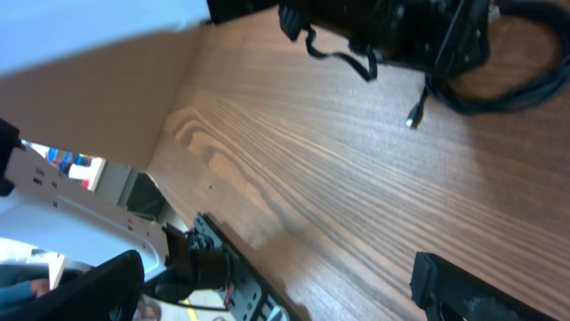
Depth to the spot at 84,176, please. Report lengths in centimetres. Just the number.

170.2

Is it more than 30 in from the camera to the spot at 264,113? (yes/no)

No.

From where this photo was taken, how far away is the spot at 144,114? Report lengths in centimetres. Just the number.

83.9

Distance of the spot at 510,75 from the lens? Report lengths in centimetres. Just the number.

27.8

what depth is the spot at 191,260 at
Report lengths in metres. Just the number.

0.392

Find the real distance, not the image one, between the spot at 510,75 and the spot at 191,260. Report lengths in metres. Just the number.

0.426

